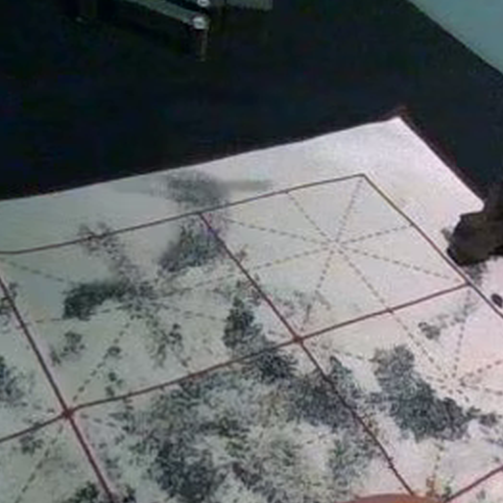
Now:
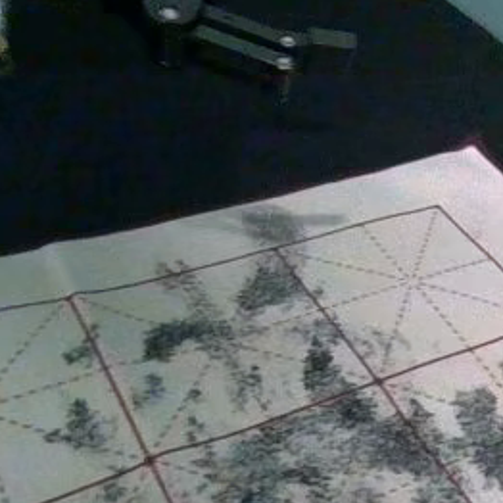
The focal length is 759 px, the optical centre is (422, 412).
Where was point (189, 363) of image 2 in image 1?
[109, 322]
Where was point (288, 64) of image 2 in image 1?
[204, 23]
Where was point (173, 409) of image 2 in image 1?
[92, 366]
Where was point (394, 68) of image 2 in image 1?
[323, 40]
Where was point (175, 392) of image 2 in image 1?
[95, 349]
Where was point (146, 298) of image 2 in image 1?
[67, 259]
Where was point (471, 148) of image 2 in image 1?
[396, 119]
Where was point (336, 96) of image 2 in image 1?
[264, 66]
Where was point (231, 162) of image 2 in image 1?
[155, 128]
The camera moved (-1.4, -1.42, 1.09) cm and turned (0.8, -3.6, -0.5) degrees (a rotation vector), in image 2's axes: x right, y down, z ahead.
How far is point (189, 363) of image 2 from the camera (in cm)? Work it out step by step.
Match in image 1: (109, 322)
Lens distortion: small
With the camera's turn undone = (109, 322) rotated by (-0.8, 3.6, 0.5) degrees = (165, 332)
Disparity in y = 332 - 363 = -31 px
Pixels from centre = 332 - 412 = -80 px
Depth = (focal length × move down - pixels from centre × move ahead) / disparity = (759 × (-1.42) - (-80) × 1.09) / (-31) = (-1077.78 - (-87.2)) / (-31) = -990.58 / (-31) = 32.0 cm
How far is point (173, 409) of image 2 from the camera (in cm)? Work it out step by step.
Match in image 1: (92, 366)
Lens distortion: small
With the camera's turn undone = (92, 366) rotated by (-0.8, 3.6, 0.5) degrees = (148, 375)
Disparity in y = 375 - 409 = -34 px
Pixels from centre = 375 - 412 = -37 px
Depth = (focal length × move down - pixels from centre × move ahead) / disparity = (759 × (-1.42) - (-37) × 1.09) / (-34) = (-1077.78 - (-40.33)) / (-34) = -1037.45 / (-34) = 30.5 cm
